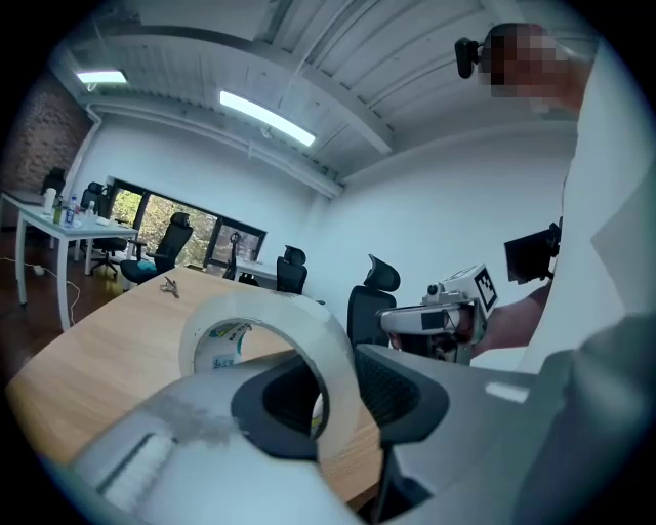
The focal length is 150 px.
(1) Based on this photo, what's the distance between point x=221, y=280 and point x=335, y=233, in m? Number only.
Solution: 1.67
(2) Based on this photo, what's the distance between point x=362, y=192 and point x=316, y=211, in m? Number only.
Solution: 1.02
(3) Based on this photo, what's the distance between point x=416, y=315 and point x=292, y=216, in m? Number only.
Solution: 3.04
